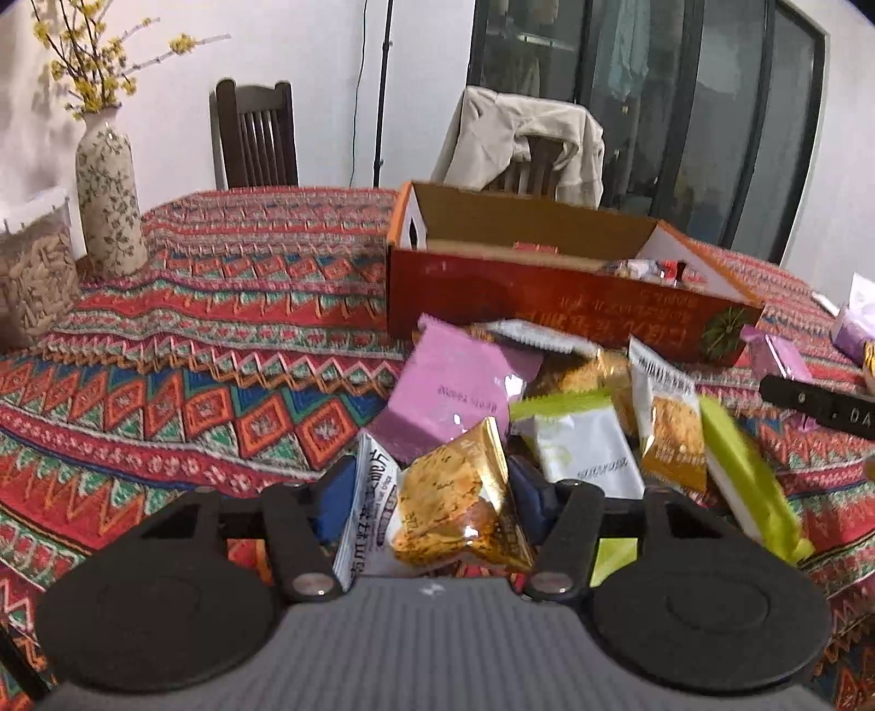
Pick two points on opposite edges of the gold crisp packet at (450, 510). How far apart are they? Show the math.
Physical size ≈ 3.7 cm
Opposite edges: (397, 526), (510, 493)
Size in the image = √((510 - 397)² + (526 - 493)²) = 118 px
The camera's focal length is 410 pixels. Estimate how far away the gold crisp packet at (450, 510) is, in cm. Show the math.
Distance from the camera = focal length × physical size / size in the image = 410 × 3.7 / 118 = 12.9 cm
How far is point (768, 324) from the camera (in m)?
0.41
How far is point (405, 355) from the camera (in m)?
0.28
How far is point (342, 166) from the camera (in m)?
1.56
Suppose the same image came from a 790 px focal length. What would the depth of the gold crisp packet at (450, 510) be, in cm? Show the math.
Distance from the camera = focal length × physical size / size in the image = 790 × 3.7 / 118 = 24.8 cm
